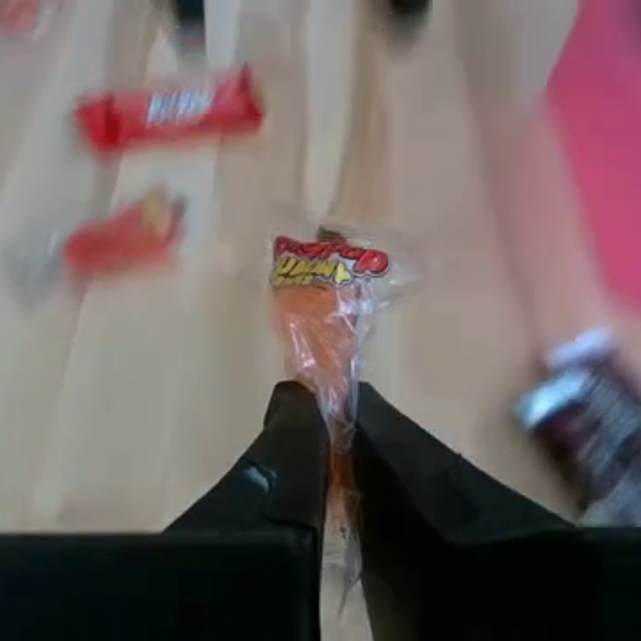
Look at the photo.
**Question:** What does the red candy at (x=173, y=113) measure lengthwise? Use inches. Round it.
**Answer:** Somewhere around 3 in.

